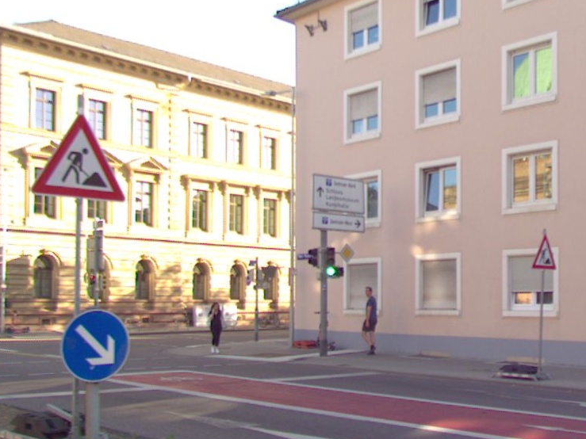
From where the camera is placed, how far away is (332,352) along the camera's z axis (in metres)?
23.9

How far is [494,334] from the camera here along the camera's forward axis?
2023cm

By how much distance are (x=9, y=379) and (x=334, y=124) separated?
1328 centimetres

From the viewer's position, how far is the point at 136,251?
51.8m

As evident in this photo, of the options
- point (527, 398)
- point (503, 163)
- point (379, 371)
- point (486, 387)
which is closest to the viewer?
point (527, 398)

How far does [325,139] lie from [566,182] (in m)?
9.61

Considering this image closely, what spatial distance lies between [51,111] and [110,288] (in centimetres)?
1061

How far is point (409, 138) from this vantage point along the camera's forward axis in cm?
2329

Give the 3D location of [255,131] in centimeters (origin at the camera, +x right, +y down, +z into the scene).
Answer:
(-247, -619, 5954)

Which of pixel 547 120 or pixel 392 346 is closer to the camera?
pixel 547 120

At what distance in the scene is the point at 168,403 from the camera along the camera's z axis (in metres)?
11.8

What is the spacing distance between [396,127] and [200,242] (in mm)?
33168

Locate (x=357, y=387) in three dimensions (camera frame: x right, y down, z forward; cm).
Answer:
(120, 300, 1445)

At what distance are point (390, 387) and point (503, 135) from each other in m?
8.72

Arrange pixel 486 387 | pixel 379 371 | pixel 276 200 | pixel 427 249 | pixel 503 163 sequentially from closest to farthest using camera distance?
pixel 486 387, pixel 379 371, pixel 503 163, pixel 427 249, pixel 276 200

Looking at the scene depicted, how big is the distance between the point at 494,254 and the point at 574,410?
32.4 feet

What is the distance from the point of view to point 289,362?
69.2 ft

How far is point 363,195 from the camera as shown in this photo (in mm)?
23438

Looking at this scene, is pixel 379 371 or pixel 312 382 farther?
pixel 379 371

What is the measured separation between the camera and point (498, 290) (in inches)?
797

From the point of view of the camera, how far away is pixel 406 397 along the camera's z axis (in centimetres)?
1256

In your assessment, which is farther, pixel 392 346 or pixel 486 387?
pixel 392 346

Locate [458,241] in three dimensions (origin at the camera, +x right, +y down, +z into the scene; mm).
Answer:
(4592, 569, 21472)
